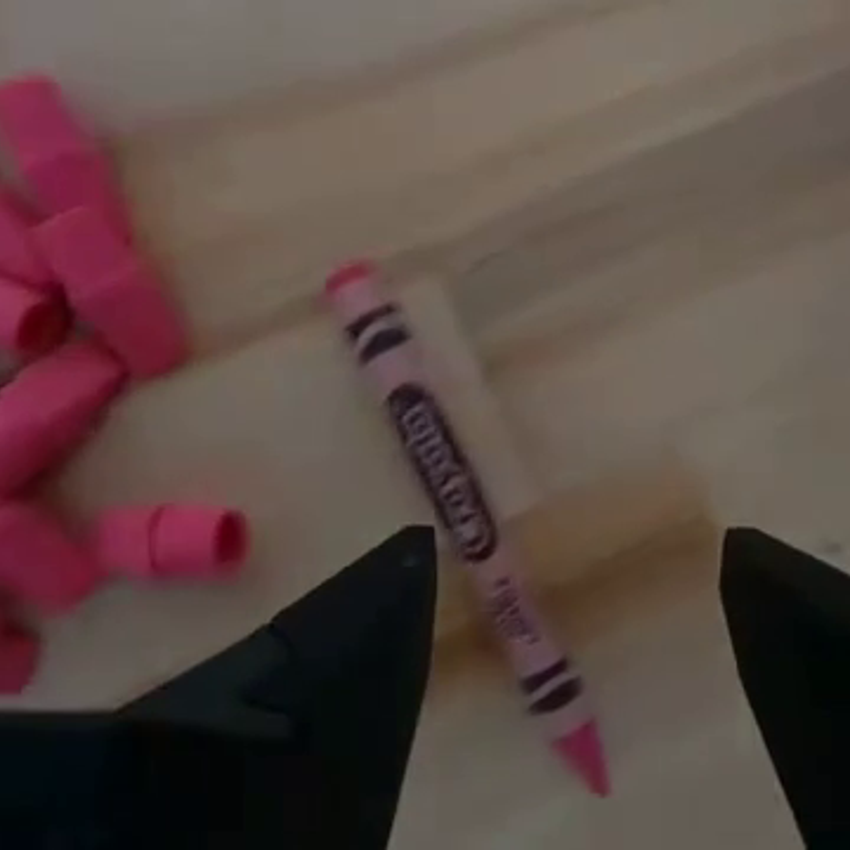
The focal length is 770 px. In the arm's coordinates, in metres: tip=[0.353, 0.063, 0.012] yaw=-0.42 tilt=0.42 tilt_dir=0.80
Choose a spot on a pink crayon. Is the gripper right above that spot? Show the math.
Pink crayon: pixel (459, 482)
Going straight down, the gripper lands at: (560, 551)
Offset right in the picture ≈ -0.017 m
Offset up in the picture ≈ 0.011 m
Picture right, in the arm's axes = (cos(yaw), sin(yaw)) = (cos(-0.42), sin(-0.42)) = (0.913, -0.408)
Picture up, in the arm's axes = (-sin(yaw), cos(yaw)) = (0.408, 0.913)
Move = offset right * picture right + offset up * picture up = -0.017 * (0.913, -0.408) + 0.011 * (0.408, 0.913) = (-0.011, 0.017) m
Goal = tip + move = (0.353, 0.063) + (-0.011, 0.017) = (0.342, 0.080) m
Distance to move = sqrt((-0.011)^2 + 0.017^2) = 0.02025 m
Lined up (within 0.02 m)? 0.02025 >= 0.02, so no
